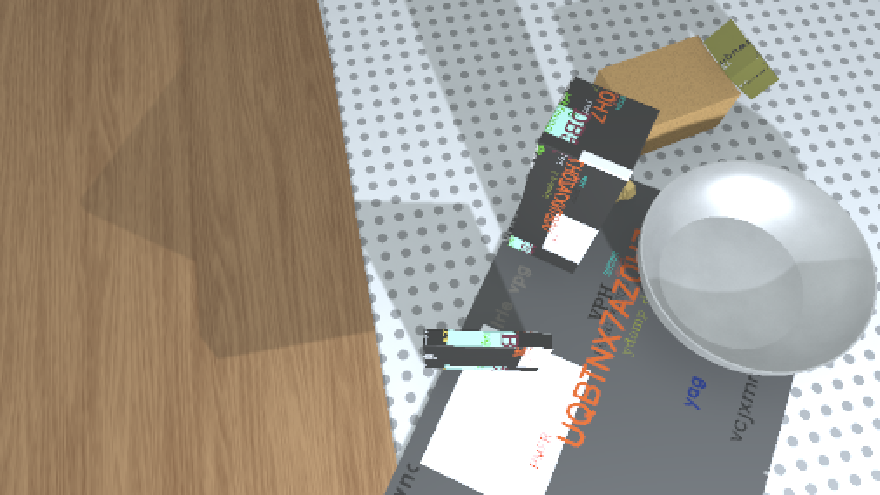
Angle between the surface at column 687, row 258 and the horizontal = 0 deg
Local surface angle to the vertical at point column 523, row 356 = 1 deg
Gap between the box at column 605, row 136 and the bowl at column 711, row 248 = 3.1 cm
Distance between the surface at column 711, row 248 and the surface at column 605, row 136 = 19.8 cm
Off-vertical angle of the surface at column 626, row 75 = 90 deg
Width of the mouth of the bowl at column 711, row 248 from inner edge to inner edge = 17.9 cm
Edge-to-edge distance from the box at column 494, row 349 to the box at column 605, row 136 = 8.1 cm
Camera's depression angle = 65 deg
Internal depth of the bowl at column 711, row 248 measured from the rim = 4.2 cm
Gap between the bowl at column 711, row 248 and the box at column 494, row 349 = 9.1 cm
